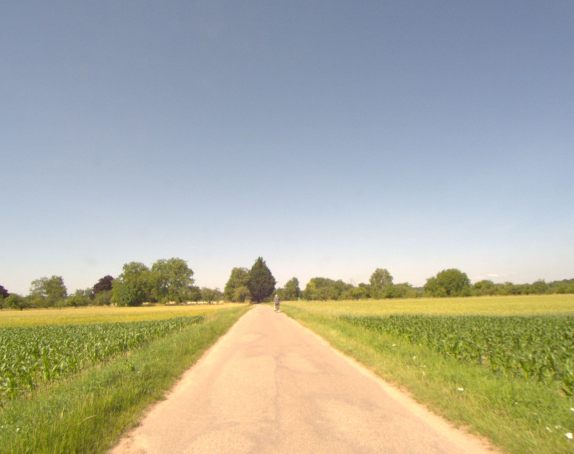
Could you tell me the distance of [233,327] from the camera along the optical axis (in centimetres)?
1789

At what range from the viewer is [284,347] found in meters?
10.6

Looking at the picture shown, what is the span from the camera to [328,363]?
320 inches

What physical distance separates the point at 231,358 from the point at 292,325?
10.1 metres

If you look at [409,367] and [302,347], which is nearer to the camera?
[409,367]

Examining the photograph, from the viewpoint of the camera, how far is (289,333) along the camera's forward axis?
49.0ft

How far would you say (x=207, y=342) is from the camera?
11230 mm

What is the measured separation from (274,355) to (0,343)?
12.6 meters

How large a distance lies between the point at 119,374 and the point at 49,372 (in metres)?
2.34

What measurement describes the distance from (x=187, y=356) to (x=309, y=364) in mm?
3082

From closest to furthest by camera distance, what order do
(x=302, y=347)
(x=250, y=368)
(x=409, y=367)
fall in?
(x=409, y=367) < (x=250, y=368) < (x=302, y=347)

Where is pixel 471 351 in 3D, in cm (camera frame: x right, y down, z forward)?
(480, 325, 909)

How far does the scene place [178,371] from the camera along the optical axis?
689 cm

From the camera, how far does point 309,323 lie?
712 inches

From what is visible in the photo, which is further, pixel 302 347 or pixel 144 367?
pixel 302 347

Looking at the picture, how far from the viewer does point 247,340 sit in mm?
12593

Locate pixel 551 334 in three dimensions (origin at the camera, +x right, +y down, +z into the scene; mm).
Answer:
(10399, 4257, 14015)

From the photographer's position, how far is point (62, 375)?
21.3 ft

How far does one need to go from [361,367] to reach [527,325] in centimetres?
1636

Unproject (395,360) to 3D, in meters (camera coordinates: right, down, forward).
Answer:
(2.42, 2.98, 7.69)

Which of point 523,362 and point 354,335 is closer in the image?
point 523,362

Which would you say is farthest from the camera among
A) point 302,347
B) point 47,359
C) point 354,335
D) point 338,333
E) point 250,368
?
point 338,333

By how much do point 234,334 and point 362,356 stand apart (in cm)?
791
